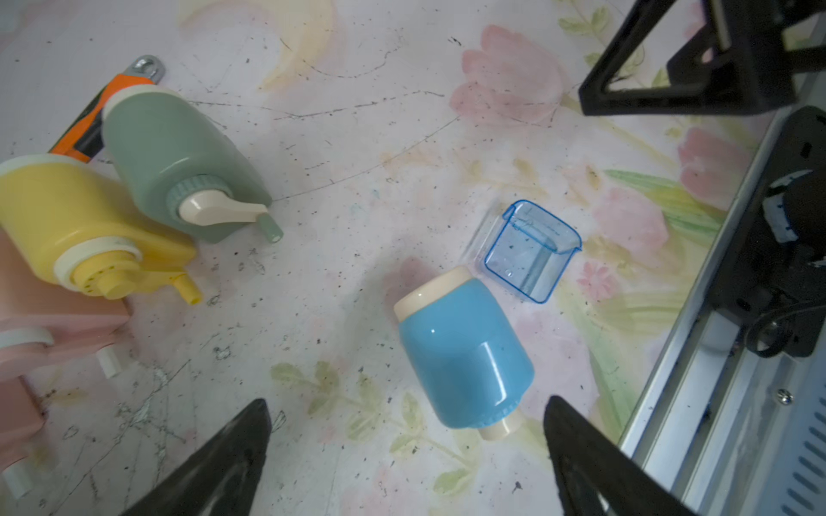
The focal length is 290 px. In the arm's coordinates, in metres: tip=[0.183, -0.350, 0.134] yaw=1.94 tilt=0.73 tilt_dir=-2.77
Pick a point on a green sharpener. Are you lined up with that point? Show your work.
Green sharpener: at (179, 156)
Going straight down, the gripper lands at: (408, 369)
Gap right in the image: about -0.127 m
Gap up in the image: about 0.112 m
Image right, in the arm's axes = (cos(yaw), sin(yaw)) = (cos(1.94), sin(1.94)) = (-0.361, 0.933)
Image up, in the arm's axes = (-sin(yaw), cos(yaw)) = (-0.933, -0.361)
Move = gap right * image right + gap up * image up = -0.127 * (-0.361, 0.933) + 0.112 * (-0.933, -0.361) = (-0.059, -0.159) m
Goal = tip + move = (0.183, -0.350) + (-0.059, -0.159) = (0.124, -0.509) m
Length of the move = sqrt((-0.059)^2 + (-0.159)^2) = 0.170 m
Lined up (within 0.02 m)? 0.170 >= 0.02, so no
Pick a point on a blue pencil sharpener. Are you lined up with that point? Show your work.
Blue pencil sharpener: at (460, 357)
Going straight down, the gripper lands at: (408, 369)
Gap right in the image: about 0.026 m
Gap up in the image: about 0.014 m
Image right, in the arm's axes = (cos(yaw), sin(yaw)) = (cos(1.94), sin(1.94)) = (-0.361, 0.933)
Image up, in the arm's axes = (-sin(yaw), cos(yaw)) = (-0.933, -0.361)
Move = gap right * image right + gap up * image up = 0.026 * (-0.361, 0.933) + 0.014 * (-0.933, -0.361) = (-0.022, 0.019) m
Goal = tip + move = (0.183, -0.350) + (-0.022, 0.019) = (0.161, -0.331) m
Length of the move = sqrt((-0.022)^2 + 0.019^2) = 0.029 m
Lined up (within 0.02 m)? 0.029 >= 0.02, so no
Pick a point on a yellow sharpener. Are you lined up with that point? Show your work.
Yellow sharpener: at (75, 224)
Going straight down, the gripper lands at: (408, 369)
Gap right in the image: about -0.176 m
Gap up in the image: about 0.077 m
Image right, in the arm's axes = (cos(yaw), sin(yaw)) = (cos(1.94), sin(1.94)) = (-0.361, 0.933)
Image up, in the arm's axes = (-sin(yaw), cos(yaw)) = (-0.933, -0.361)
Move = gap right * image right + gap up * image up = -0.176 * (-0.361, 0.933) + 0.077 * (-0.933, -0.361) = (-0.008, -0.192) m
Goal = tip + move = (0.183, -0.350) + (-0.008, -0.192) = (0.175, -0.542) m
Length of the move = sqrt((-0.008)^2 + (-0.192)^2) = 0.192 m
Lined up (within 0.02 m)? 0.192 >= 0.02, so no
